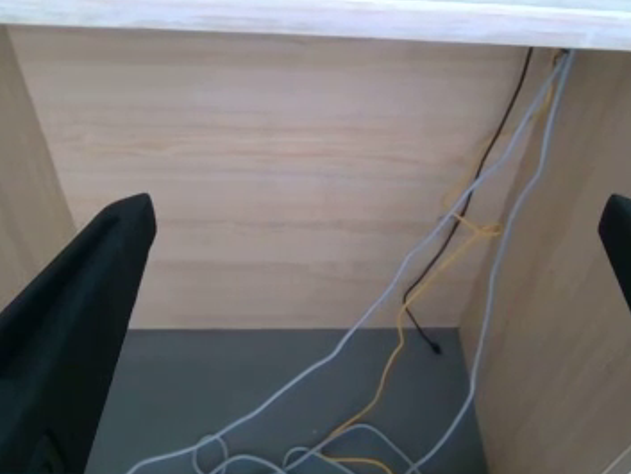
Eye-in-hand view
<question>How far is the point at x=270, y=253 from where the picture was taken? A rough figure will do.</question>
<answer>Roughly 43in.</answer>
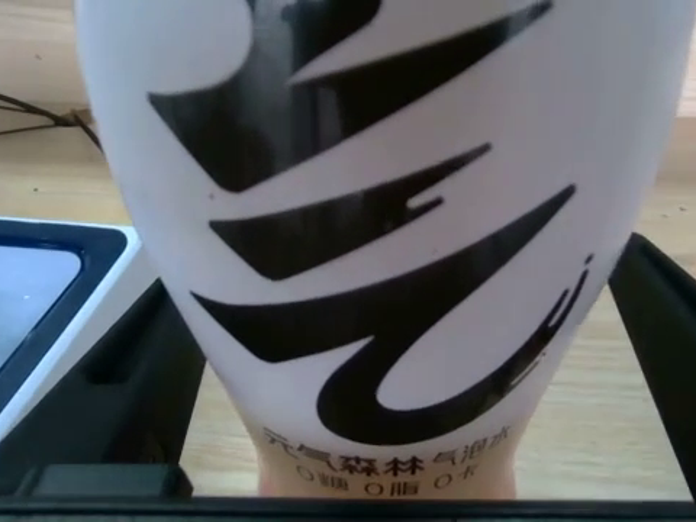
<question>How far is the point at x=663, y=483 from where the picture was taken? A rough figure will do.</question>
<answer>Roughly 6in.</answer>
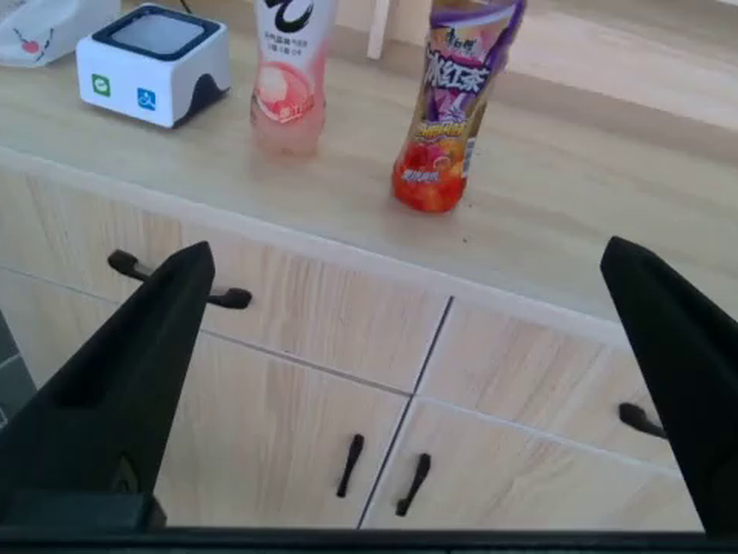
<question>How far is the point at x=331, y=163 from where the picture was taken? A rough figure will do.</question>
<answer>Roughly 18in.</answer>
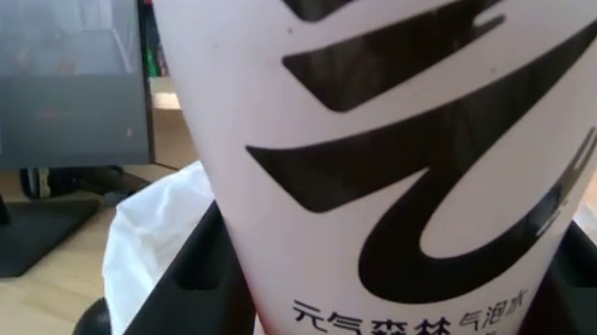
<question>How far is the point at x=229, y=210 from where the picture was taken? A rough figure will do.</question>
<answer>Roughly 3in.</answer>
